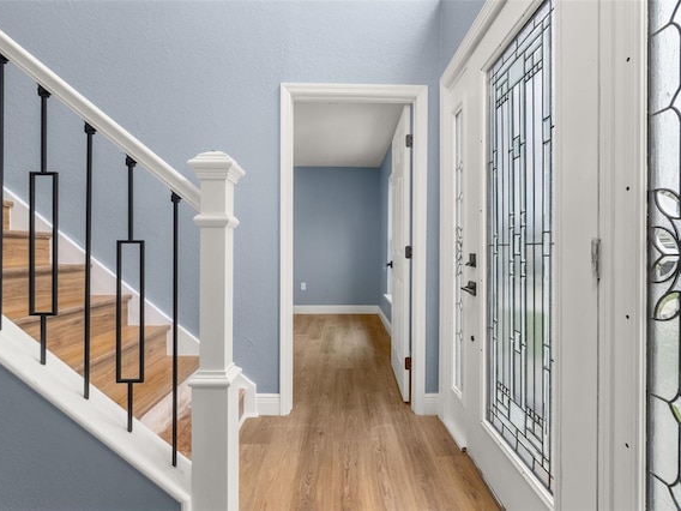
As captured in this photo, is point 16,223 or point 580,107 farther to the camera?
point 16,223

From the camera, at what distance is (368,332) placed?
5.05 m

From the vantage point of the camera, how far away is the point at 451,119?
7.81ft

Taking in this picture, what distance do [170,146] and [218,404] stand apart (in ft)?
5.81

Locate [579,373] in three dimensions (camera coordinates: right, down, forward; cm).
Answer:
(64, 32, 108)

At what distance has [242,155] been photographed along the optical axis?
2472mm

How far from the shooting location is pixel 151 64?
2.47 meters

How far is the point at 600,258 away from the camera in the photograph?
100cm

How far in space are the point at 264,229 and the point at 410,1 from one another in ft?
5.41

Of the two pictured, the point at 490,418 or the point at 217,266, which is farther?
the point at 490,418

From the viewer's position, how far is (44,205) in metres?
2.53

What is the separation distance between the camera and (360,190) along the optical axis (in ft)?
21.9

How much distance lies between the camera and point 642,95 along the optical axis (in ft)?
2.87

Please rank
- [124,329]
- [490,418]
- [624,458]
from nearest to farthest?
[624,458], [490,418], [124,329]

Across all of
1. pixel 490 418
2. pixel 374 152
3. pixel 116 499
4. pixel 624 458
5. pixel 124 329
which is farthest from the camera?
pixel 374 152

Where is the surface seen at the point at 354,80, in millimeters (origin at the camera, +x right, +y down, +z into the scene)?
(86, -1066, 2495)

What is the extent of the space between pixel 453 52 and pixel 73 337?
2.35 meters

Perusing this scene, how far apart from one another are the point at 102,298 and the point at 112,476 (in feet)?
4.15

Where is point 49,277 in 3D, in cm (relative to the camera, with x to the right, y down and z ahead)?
(-139, 11, 198)

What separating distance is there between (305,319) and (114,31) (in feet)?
14.1

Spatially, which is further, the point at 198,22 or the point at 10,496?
the point at 198,22

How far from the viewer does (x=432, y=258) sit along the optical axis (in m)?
2.53

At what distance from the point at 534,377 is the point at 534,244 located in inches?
18.2
